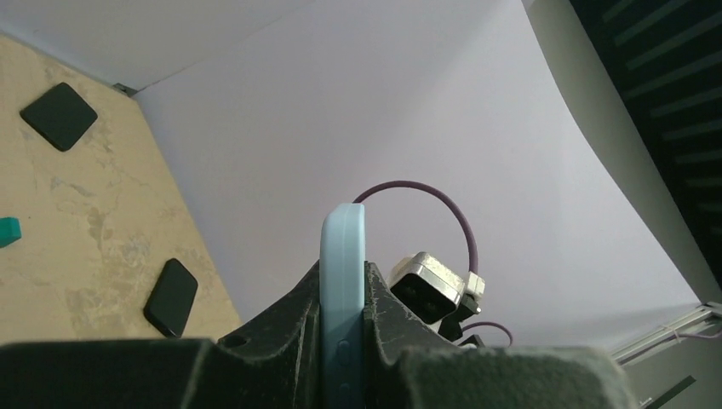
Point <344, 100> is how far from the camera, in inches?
It's roughly 33.5 in from the lens.
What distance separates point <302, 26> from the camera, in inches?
33.9 in or so.
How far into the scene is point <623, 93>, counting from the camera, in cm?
221.3 cm.
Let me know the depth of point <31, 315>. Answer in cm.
38.1 cm.
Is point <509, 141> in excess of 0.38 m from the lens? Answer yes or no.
yes
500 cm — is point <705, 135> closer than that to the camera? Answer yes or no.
yes
